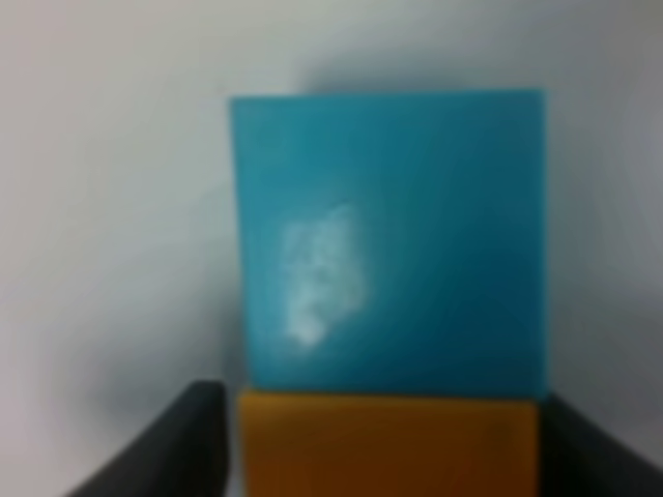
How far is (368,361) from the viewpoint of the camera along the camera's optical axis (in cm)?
10.5

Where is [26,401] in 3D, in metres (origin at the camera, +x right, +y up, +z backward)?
(-0.066, -0.033, -0.137)

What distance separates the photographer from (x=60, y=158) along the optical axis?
12.9 centimetres

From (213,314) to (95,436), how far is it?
0.112ft

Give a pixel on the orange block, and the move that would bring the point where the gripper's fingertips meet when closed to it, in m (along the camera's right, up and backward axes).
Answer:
(388, 444), offset (0.007, -0.003, 0.013)

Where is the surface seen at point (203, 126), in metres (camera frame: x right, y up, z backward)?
(-0.026, 0.025, -0.127)

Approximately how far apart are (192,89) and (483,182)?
0.204ft

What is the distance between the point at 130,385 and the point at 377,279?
65 millimetres

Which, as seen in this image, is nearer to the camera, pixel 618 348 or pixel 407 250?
pixel 407 250

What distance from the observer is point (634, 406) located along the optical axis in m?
0.106

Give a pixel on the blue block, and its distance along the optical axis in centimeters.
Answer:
(388, 237), 10.2 centimeters

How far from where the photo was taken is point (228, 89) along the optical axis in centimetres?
12.6

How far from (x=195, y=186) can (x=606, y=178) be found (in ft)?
0.266

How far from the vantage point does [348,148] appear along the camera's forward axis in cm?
10.0

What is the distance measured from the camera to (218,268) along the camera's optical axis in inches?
5.15

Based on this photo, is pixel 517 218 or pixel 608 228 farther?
pixel 608 228

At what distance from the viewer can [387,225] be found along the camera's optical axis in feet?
0.333

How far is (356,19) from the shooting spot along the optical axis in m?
0.123
